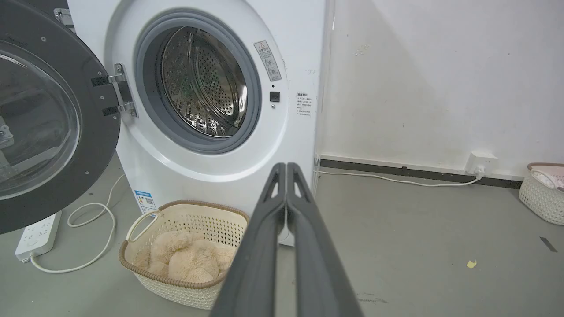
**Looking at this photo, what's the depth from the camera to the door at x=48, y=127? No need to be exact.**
Maybe 0.43 meters.

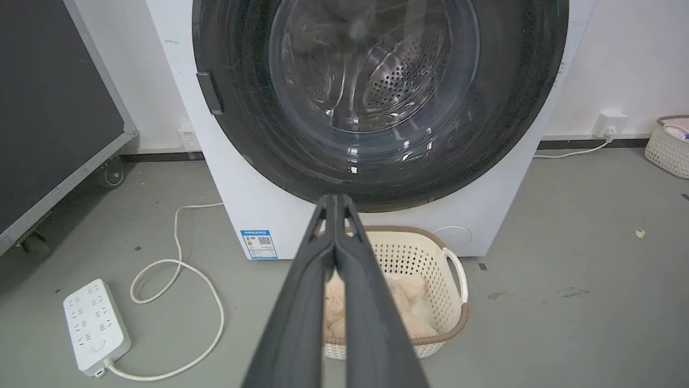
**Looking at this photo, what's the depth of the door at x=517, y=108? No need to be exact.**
Maybe 0.37 meters.

